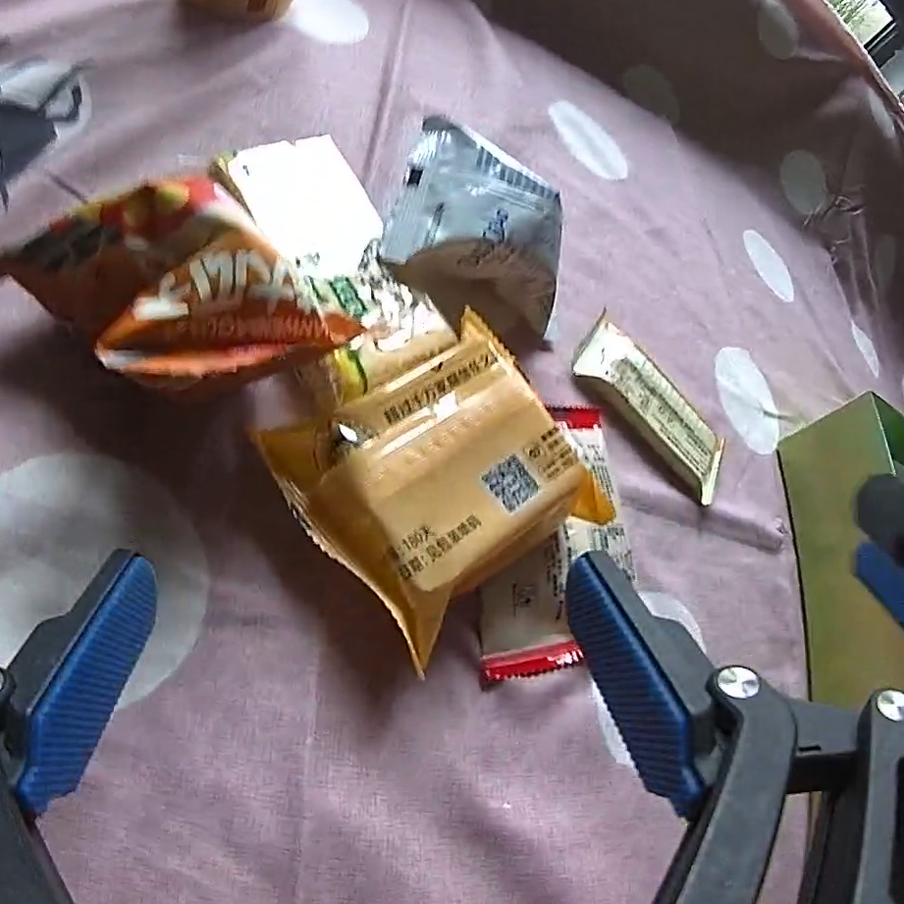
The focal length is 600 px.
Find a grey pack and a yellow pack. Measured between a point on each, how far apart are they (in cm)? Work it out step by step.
Grey pack: at (484, 229), depth ≈ 20.9 cm
Yellow pack: at (445, 484), depth ≈ 16.0 cm
Gap in the image plane ≈ 8.7 cm
Depth gap = 20.9 − 16.0 = 4.9 cm
Total distance = √(gap in the image plane² + depth gap²) = √(8.7² + 4.9²) = 10.0 cm
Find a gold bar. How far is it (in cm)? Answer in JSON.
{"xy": [649, 404], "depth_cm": 24.6}
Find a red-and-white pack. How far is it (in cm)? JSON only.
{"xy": [532, 622], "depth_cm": 18.1}
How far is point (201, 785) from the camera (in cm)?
12.5
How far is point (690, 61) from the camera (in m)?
0.443
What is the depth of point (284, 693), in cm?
14.6
